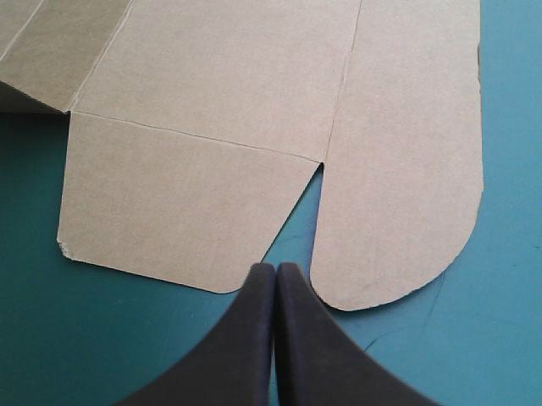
(1) Depth order question: does the spot at (257, 84) come after the spot at (423, 271) going away from the camera? Write 1 for yes and 0 for no.
Solution: 1
(2) Looking at this photo, would you say the spot at (196, 52) is nearer to the camera than the spot at (401, 206)? Write 1 for yes and 0 for no.
Solution: 0
(3) Compare the depth of the spot at (495, 296) and the spot at (74, 171). Which is farther? Use a full sentence.
Solution: As for the spot at (495, 296) and the spot at (74, 171), the farther away is the spot at (74, 171).
(4) Guess how far the spot at (170, 279) is from the lens. No need to be exact. Use a full sentence.
Solution: The distance from the camera to the spot at (170, 279) is 22 centimetres.
(5) I want to know how far the spot at (170, 279) is from the spot at (401, 206). No need to be exact. Use a full sentence.
Solution: The real-world distance between the spot at (170, 279) and the spot at (401, 206) is approximately 13 centimetres.
